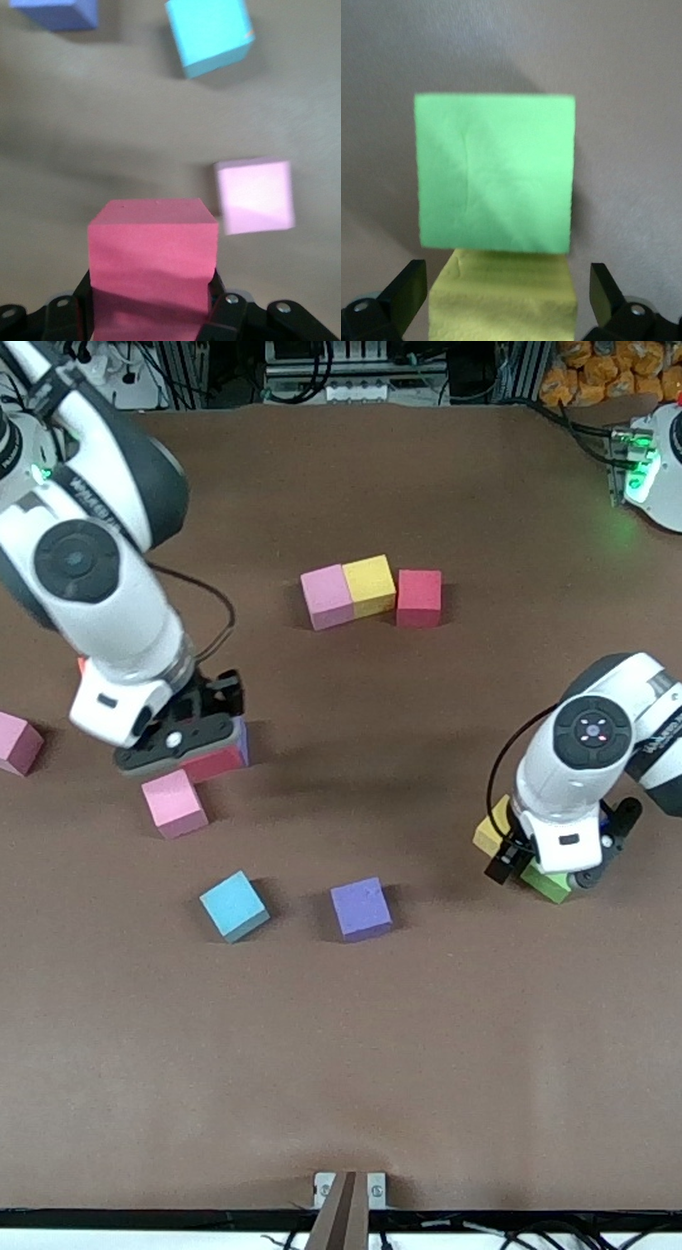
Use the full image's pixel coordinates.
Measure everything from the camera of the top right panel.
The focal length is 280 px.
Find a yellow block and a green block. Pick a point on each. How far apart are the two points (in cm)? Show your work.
Yellow block: at (502, 301), depth ~ 10.7 cm
Green block: at (495, 172), depth ~ 10.3 cm
Difference in the image plane ~ 5.0 cm
Depth difference = 10.7 - 10.3 = 0.4 cm
Total distance = sqrt(difference in the image plane**2 + depth difference**2) = sqrt(5.0**2 + 0.4**2) = 5.0 cm
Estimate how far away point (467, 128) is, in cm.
10.1
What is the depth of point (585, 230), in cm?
17.0
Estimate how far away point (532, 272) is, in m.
0.124
